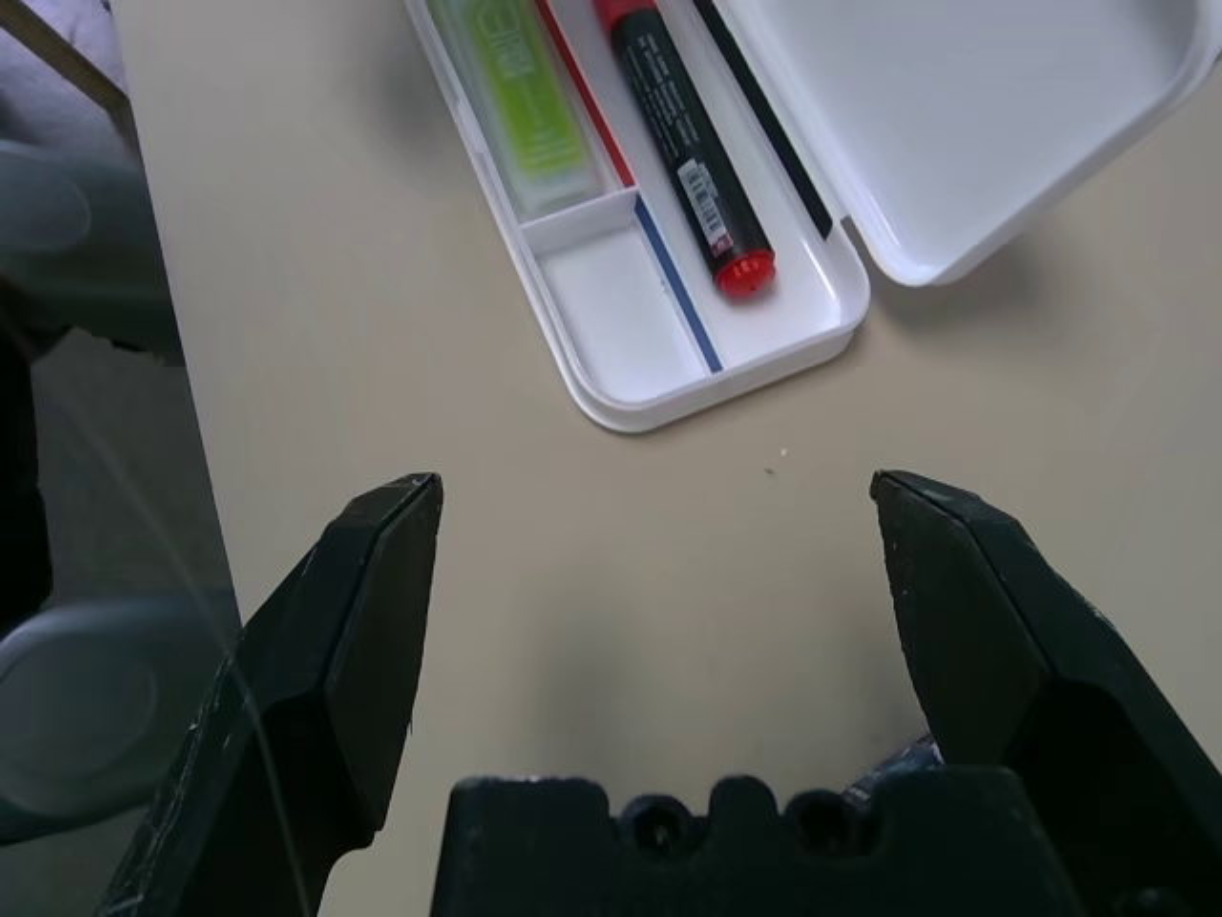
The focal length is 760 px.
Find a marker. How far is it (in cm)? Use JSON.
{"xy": [736, 249], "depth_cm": 20.7}
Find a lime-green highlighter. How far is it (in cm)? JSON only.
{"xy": [493, 37], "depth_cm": 22.7}
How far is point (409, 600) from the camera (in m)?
0.108
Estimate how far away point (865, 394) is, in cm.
21.3
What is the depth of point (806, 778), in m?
0.185
